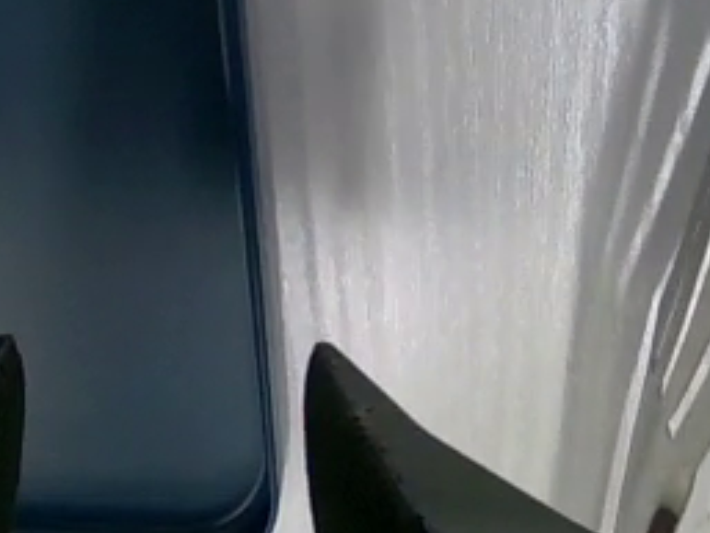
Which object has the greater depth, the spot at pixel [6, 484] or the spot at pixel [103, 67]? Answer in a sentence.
The spot at pixel [103, 67] is deeper.
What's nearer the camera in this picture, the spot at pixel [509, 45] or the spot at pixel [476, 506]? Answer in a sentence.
That's the spot at pixel [476, 506].
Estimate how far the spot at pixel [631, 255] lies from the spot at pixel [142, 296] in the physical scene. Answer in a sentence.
The distance is about 7.9 centimetres.
